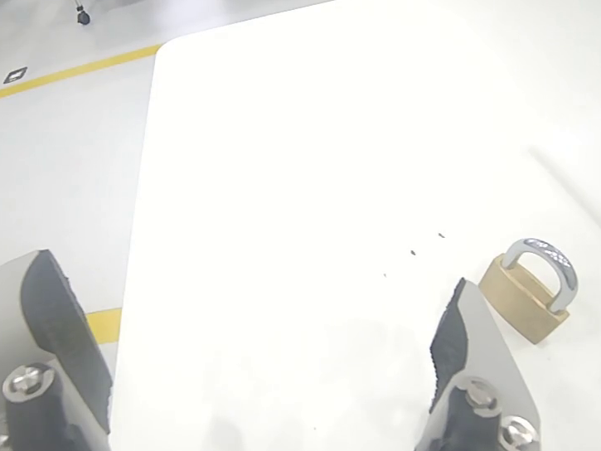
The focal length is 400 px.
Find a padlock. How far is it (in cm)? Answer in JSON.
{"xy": [511, 287], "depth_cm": 21.0}
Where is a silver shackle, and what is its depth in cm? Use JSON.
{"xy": [566, 274], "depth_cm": 17.5}
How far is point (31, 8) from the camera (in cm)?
266.5
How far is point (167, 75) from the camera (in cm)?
43.4
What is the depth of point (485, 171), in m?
0.282
